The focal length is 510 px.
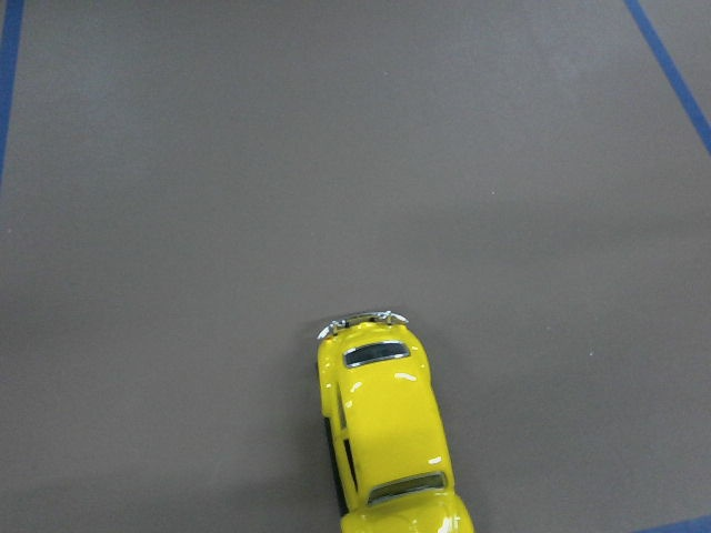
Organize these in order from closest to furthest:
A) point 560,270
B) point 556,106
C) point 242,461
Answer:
point 242,461, point 560,270, point 556,106

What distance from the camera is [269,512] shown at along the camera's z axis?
0.208 meters

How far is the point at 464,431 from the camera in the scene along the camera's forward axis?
8.97 inches

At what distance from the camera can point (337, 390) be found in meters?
0.211

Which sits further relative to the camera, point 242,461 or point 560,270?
point 560,270

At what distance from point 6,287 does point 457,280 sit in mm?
213

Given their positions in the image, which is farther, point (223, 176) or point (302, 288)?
point (223, 176)

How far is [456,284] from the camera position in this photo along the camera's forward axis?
0.256 meters

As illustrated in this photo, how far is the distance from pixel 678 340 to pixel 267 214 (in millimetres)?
214

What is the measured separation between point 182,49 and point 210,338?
18.0 centimetres

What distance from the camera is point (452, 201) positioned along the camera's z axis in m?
0.275

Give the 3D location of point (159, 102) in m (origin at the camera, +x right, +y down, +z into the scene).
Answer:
(-0.110, -0.091, 0.287)

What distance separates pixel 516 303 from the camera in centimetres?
25.4

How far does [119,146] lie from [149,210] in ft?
0.146

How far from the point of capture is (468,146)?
292 millimetres

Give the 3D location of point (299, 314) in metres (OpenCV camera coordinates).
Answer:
(-0.027, 0.024, 0.243)

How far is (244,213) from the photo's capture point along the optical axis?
0.262 m

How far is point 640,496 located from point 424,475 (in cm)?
10.2

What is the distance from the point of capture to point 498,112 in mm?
304

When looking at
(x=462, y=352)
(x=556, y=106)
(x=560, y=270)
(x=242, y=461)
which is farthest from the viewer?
(x=556, y=106)

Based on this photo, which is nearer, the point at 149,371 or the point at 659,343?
the point at 149,371

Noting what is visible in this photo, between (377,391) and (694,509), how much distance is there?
5.85 inches

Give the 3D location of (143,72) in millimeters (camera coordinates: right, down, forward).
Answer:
(-122, -111, 295)
